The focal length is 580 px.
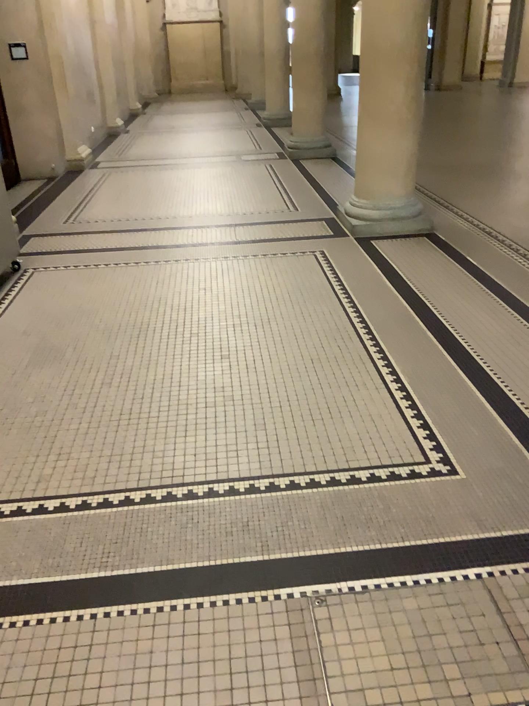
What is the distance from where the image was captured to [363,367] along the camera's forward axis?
3043 mm

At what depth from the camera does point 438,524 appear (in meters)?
2.03

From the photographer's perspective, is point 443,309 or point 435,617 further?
point 443,309

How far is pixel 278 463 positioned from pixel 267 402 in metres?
0.46

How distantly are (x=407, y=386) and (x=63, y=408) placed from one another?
1.67 m

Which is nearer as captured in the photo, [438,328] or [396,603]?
[396,603]

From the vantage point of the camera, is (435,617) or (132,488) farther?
(132,488)

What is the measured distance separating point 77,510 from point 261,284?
234cm

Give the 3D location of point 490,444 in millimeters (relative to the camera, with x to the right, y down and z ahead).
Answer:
(941, 409, 2420)

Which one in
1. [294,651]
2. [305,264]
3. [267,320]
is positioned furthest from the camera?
[305,264]

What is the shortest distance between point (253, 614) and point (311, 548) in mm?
317

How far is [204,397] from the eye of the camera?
2846 millimetres

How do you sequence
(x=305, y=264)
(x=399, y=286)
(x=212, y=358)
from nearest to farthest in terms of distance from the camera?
1. (x=212, y=358)
2. (x=399, y=286)
3. (x=305, y=264)

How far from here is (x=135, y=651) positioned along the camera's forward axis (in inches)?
64.7

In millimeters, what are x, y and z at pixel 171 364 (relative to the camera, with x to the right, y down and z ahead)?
(-501, 101, 3162)

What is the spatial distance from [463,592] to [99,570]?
1147mm

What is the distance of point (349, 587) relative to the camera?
1801mm

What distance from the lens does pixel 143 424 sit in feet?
8.69

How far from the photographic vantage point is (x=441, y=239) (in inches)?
194

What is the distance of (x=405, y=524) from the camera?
203 centimetres

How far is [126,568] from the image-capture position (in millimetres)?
1911

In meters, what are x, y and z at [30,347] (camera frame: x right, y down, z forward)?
(-1.36, 0.01, 3.42)

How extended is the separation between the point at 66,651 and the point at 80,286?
3021mm
